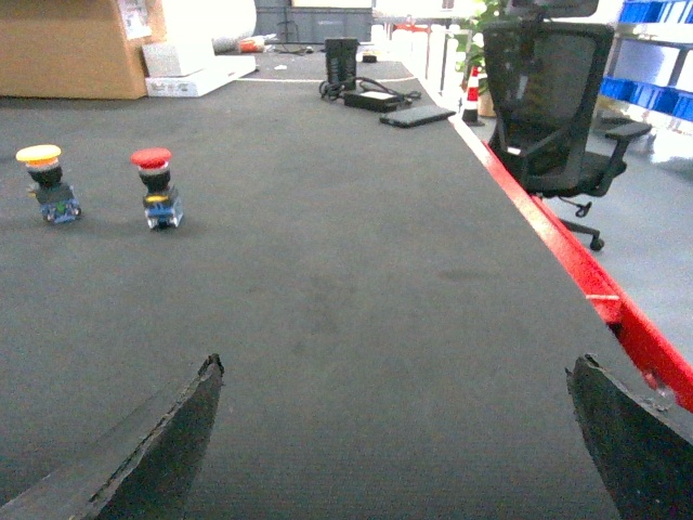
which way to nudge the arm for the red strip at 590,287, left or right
right
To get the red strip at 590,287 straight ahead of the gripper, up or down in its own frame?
Down
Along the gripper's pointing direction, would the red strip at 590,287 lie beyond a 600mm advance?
No
